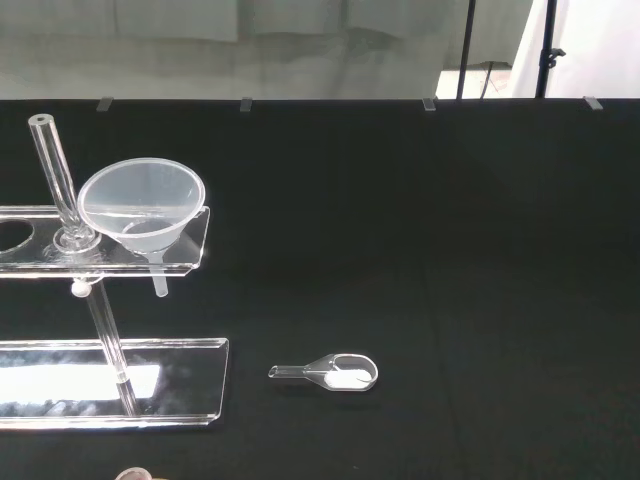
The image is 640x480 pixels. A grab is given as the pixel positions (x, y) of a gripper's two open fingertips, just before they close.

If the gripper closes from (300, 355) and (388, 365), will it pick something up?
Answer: No

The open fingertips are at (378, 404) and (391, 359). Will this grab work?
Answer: No

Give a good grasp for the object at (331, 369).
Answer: [[336, 391], [349, 348]]

